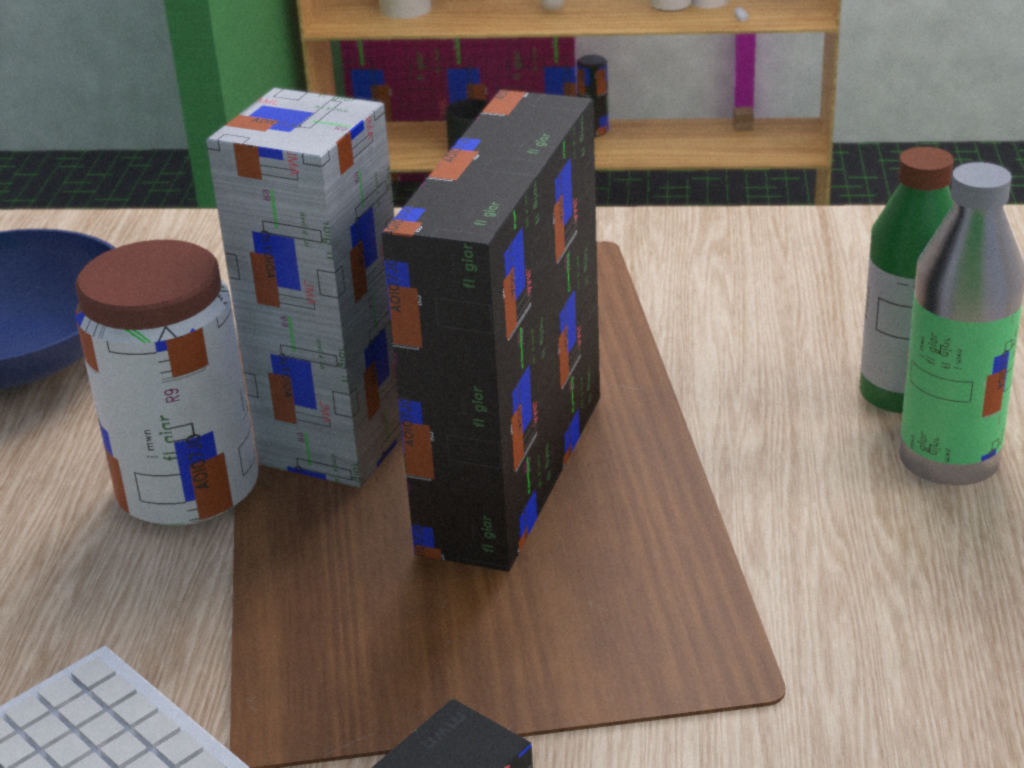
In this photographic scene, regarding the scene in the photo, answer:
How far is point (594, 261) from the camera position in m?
0.998

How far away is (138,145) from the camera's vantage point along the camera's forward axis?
3537 millimetres

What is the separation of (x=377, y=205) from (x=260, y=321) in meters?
0.093

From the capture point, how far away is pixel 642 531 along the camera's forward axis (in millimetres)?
945

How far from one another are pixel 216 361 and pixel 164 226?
0.394m

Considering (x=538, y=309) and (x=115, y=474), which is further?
(x=115, y=474)

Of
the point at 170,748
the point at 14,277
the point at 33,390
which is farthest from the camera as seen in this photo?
the point at 14,277

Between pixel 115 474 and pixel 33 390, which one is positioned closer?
pixel 115 474

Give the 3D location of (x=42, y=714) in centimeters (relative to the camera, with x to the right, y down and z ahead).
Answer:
(-22.9, 16.1, 82.5)

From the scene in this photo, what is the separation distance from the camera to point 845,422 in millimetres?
1029

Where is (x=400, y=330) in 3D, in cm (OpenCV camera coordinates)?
(-5.6, -2.7, 85.4)

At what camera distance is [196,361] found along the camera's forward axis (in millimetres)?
913

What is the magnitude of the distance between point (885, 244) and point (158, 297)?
1.364 ft

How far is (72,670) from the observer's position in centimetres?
85.5

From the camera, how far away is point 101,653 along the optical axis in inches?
34.02

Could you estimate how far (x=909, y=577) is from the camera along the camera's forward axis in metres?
0.905

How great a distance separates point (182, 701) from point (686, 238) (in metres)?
0.550
